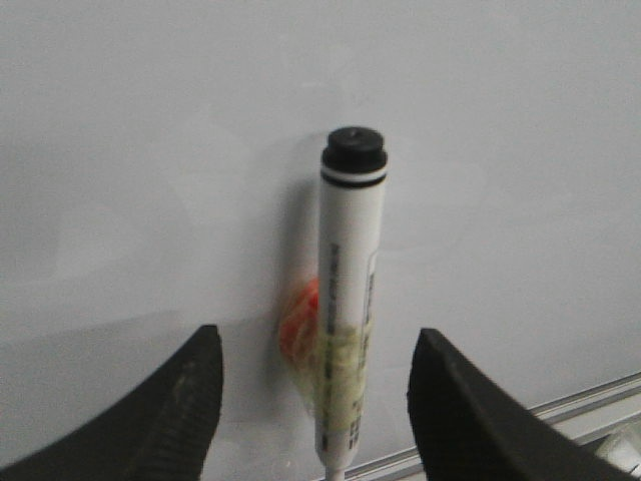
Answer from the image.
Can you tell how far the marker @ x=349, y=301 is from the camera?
13.3 centimeters

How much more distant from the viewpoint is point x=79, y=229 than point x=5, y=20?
2.7 centimeters

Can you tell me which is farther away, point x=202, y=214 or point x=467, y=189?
point x=467, y=189

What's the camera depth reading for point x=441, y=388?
9.3 centimeters

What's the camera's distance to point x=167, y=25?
9.5 centimeters

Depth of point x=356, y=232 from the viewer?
12.4 centimeters

